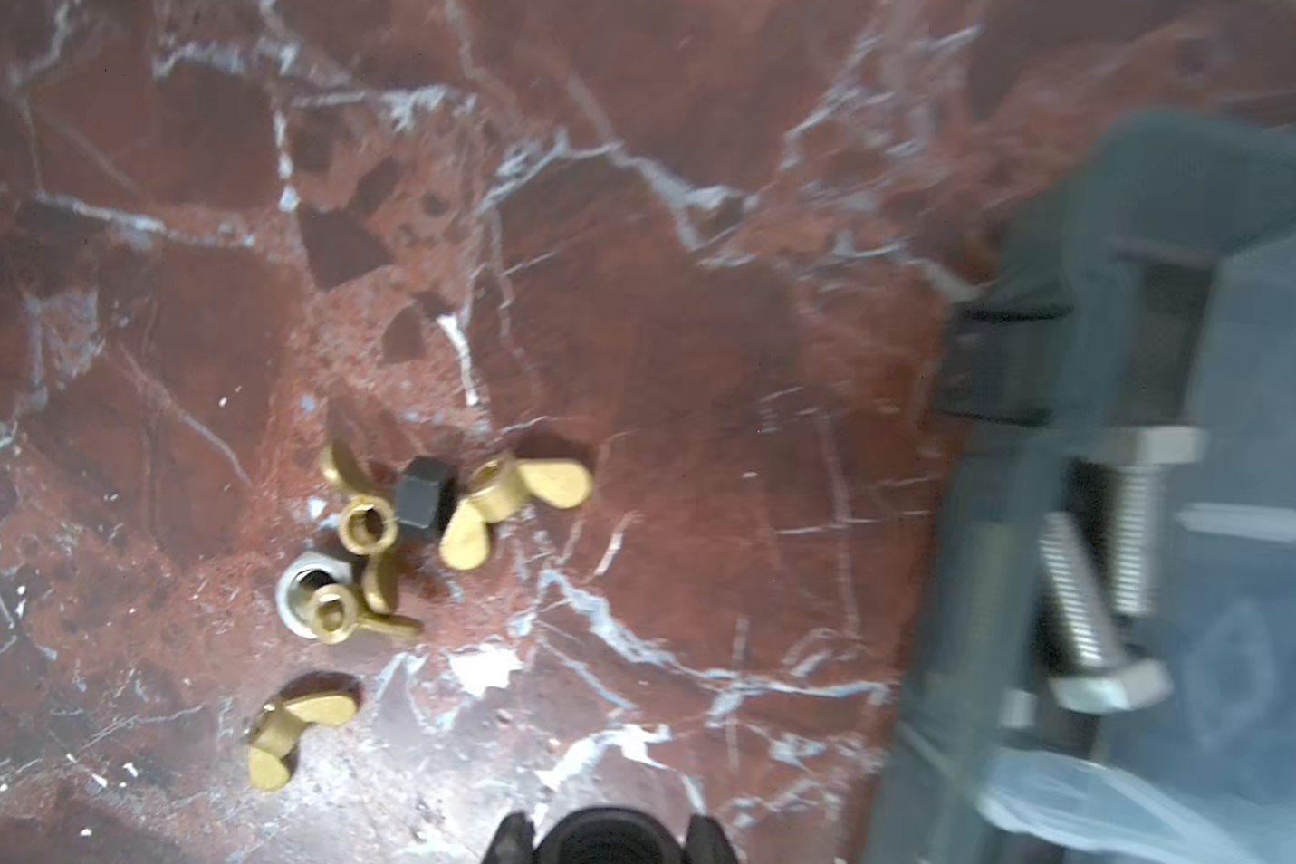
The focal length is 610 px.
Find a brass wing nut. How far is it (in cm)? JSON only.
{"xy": [283, 721], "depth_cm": 18.3}
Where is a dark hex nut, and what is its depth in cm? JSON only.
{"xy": [609, 845], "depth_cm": 9.5}
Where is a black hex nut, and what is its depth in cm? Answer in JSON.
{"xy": [427, 479], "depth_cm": 17.2}
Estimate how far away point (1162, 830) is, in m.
0.143
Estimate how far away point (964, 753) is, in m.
0.145
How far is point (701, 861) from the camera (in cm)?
8.2
